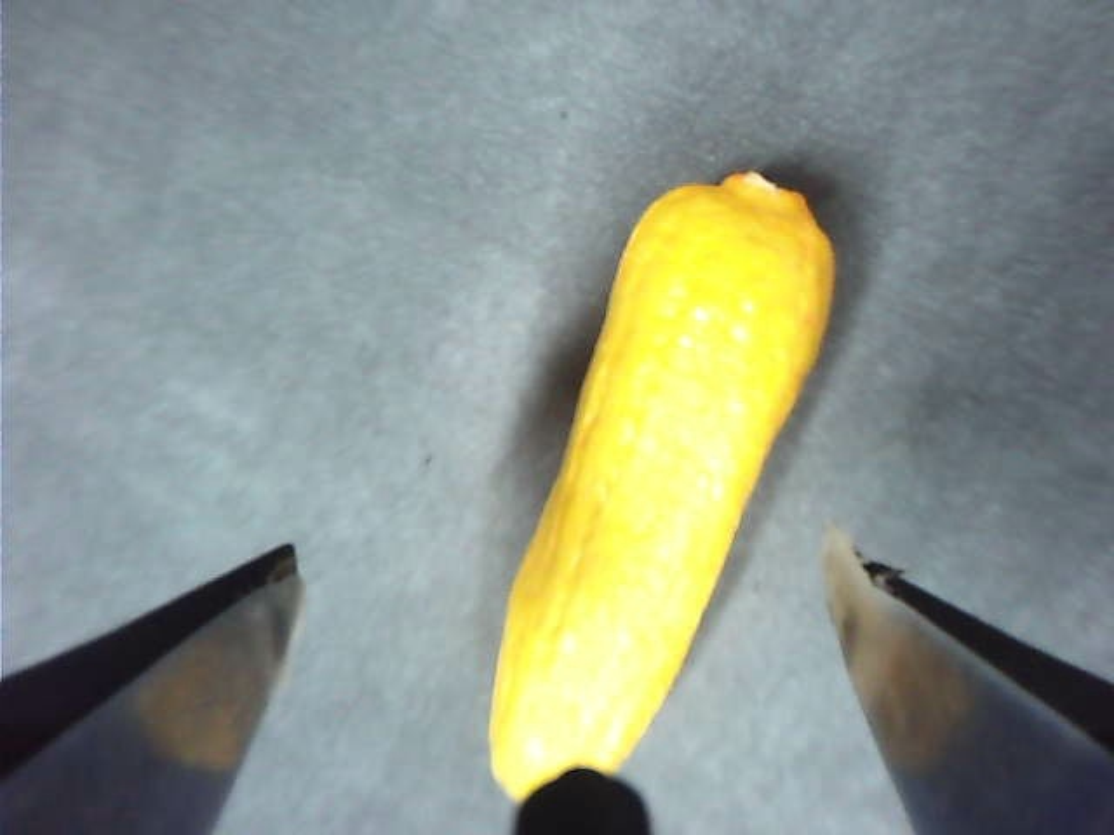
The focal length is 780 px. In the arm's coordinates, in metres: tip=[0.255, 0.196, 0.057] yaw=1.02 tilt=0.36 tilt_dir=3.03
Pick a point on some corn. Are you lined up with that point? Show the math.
Corn: at (671, 468)
Going straight down, the gripper lands at: (574, 559)
Offset right in the picture ≈ 0.017 m
Offset up in the picture ≈ 0.016 m
Picture right, in the arm's axes = (cos(yaw), sin(yaw)) = (cos(1.02), sin(1.02)) = (0.523, 0.852)
Picture up, in the arm's axes = (-sin(yaw), cos(yaw)) = (-0.852, 0.523)
Move = offset right × picture right + offset up × picture up = 0.017 × (0.523, 0.852) + 0.016 × (-0.852, 0.523) = (-0.005, 0.023) m
New position = tip + move = (0.255, 0.196) + (-0.005, 0.023) = (0.250, 0.219) m
Length of the move = √((-0.005)² + 0.023²) = 0.024 m
Lined up (within 0.02 m)? 0.024 ≥ 0.02, so no
